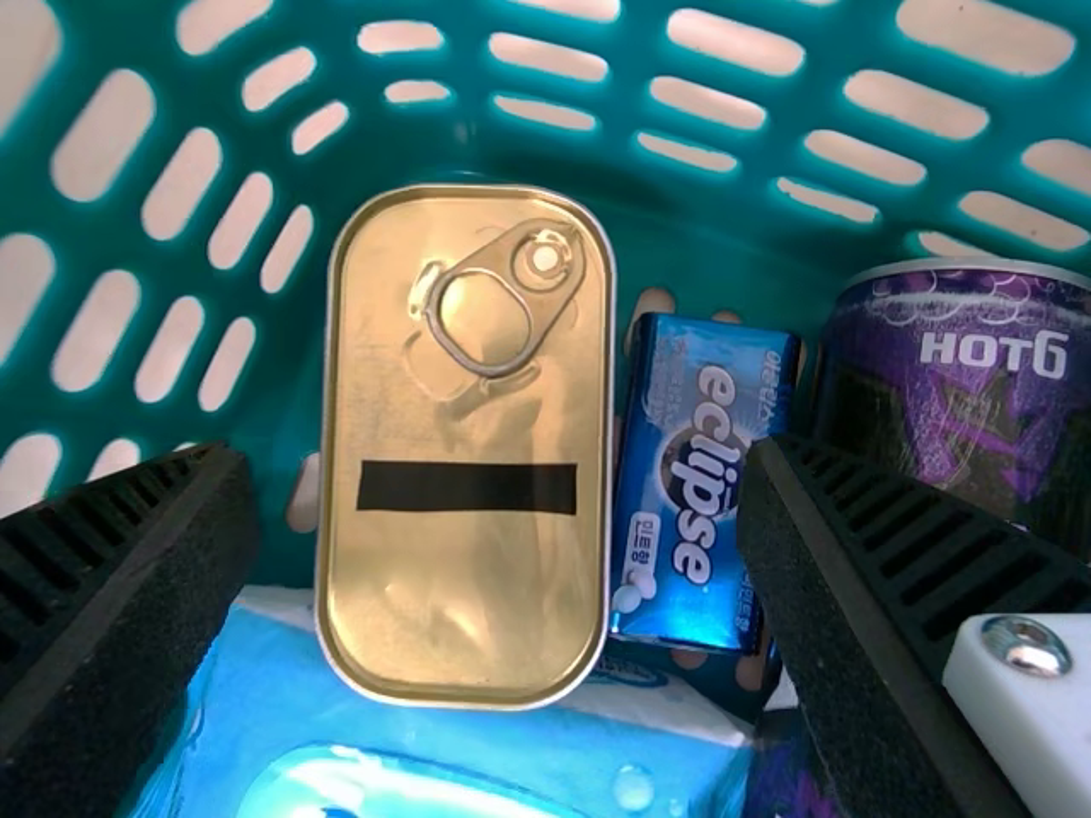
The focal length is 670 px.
A straight line from the gold tin at (459, 588) to the purple can at (953, 385) would be 0.103 meters long.
The gold tin measures 0.058 meters across.
The small blue pack is at a depth of 0.156 meters.
The length of the gold tin is about 0.102 meters.
The range from the camera to the gold tin is 0.129 meters.
